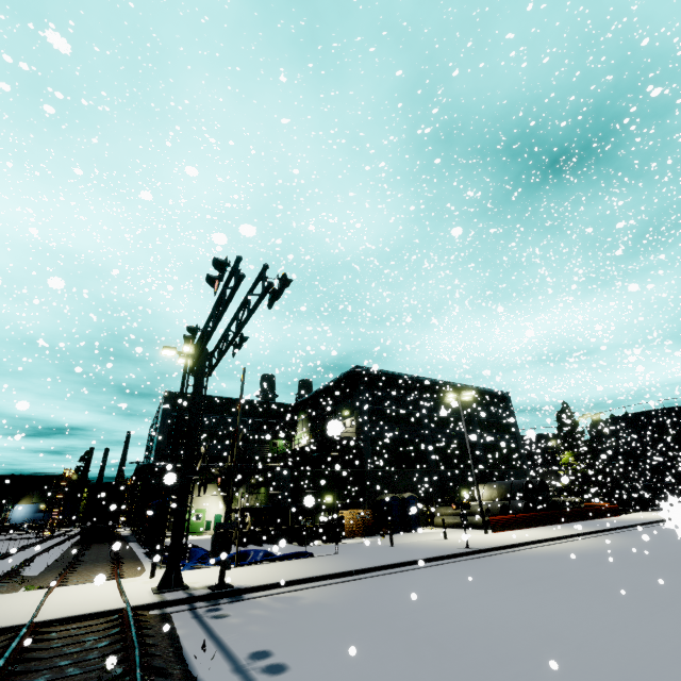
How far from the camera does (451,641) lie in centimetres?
698

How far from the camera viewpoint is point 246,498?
3225cm

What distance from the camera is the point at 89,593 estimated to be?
11555 millimetres

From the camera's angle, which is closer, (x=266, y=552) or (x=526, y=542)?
(x=266, y=552)

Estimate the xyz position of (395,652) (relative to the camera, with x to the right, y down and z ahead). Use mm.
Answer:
(1059, 6033, 6578)

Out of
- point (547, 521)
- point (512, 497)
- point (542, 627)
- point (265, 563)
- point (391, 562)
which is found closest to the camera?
point (542, 627)

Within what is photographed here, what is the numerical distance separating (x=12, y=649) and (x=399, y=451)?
30.0 m

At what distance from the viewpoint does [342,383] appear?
34375 millimetres

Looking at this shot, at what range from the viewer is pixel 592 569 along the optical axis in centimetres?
1262

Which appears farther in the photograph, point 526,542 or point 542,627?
point 526,542

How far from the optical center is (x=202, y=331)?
43.4ft

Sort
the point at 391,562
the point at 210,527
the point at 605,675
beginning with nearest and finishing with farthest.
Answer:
1. the point at 605,675
2. the point at 391,562
3. the point at 210,527

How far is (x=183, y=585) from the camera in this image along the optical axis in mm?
11562

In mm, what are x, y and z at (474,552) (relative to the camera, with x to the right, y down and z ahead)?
(6489, 10316, 16547)

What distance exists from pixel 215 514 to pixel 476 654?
37145 mm

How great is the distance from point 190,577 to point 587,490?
6002 cm

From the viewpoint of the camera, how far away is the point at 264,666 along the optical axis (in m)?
6.27

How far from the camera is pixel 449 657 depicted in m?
6.30

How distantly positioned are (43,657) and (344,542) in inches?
783

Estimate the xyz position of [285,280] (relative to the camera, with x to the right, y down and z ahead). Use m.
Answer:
(-1.51, -1.66, 9.38)

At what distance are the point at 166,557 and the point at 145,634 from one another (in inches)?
479

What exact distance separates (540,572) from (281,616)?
380 inches

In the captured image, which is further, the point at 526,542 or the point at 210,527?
the point at 210,527
